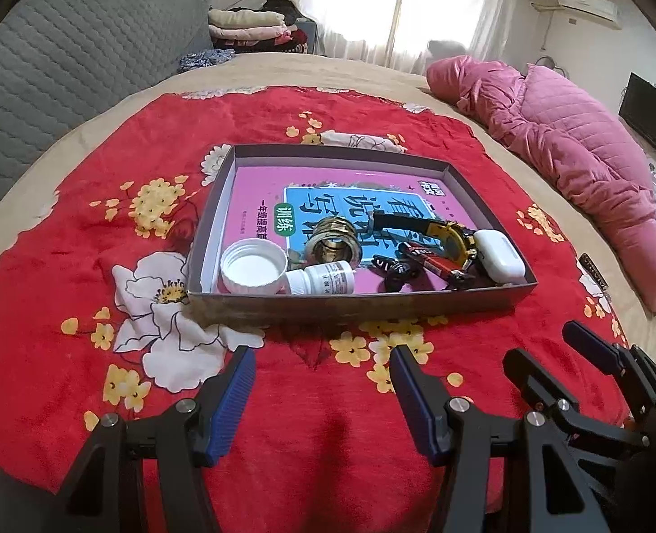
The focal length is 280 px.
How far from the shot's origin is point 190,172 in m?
0.301

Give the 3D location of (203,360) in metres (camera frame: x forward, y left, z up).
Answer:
(0.162, 0.082, -0.061)

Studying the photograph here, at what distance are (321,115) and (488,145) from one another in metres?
0.504

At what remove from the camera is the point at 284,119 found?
421 millimetres

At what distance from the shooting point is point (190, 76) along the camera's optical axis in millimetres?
767

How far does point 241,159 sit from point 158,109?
1.248ft

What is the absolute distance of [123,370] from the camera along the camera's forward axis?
0.139 meters

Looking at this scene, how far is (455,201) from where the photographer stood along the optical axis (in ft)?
1.103

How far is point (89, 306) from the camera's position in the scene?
16.4cm

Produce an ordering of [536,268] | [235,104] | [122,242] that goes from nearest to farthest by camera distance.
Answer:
[122,242], [536,268], [235,104]

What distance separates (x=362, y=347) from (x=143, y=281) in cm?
17.9

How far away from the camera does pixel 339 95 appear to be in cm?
60.0

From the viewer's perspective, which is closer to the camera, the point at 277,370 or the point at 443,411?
the point at 443,411

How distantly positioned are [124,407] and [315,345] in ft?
0.471

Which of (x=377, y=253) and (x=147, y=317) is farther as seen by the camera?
(x=377, y=253)

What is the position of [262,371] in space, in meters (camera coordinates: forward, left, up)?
(0.168, 0.042, -0.068)

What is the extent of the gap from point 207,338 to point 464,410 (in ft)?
0.525

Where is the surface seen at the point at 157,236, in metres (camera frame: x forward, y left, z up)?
(0.247, 0.177, 0.033)

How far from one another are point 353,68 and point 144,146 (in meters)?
1.218

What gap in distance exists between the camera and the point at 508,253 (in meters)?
0.212

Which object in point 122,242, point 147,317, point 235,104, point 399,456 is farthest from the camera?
point 235,104

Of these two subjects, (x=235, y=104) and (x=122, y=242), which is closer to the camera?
(x=122, y=242)

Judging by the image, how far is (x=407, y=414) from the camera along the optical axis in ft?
0.289
